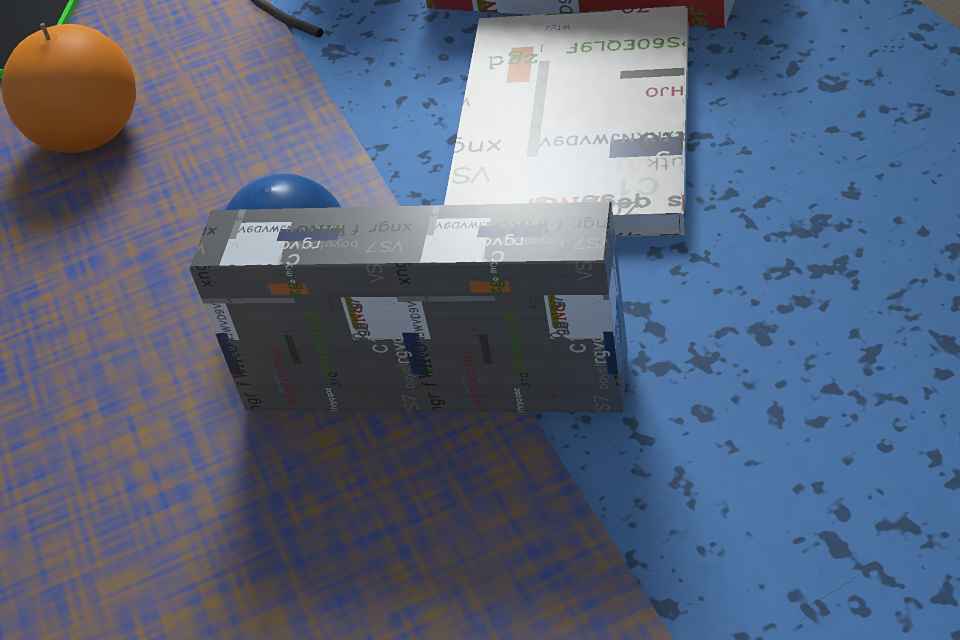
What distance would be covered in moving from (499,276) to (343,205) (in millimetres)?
210

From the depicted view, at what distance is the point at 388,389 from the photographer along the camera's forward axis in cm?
68.4

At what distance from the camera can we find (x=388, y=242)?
2.080ft

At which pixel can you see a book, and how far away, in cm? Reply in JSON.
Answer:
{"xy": [579, 115], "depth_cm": 81.1}

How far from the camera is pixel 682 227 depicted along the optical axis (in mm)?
751

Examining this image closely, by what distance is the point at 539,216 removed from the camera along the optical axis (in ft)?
2.072

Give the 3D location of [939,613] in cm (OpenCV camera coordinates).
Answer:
(18.2, 11.6, 58.1)

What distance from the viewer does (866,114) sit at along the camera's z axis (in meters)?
0.800

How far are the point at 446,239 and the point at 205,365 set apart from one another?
0.173m

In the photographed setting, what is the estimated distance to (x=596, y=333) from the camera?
63.8 cm

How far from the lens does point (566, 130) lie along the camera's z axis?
803mm

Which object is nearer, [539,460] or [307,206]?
[539,460]

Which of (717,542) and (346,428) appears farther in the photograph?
(346,428)

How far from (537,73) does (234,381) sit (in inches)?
10.69

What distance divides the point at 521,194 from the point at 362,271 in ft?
0.544

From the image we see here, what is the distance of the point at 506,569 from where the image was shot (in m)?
0.624

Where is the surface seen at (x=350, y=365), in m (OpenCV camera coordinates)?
(-0.060, 0.021, 0.675)

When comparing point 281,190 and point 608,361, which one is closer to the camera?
point 608,361
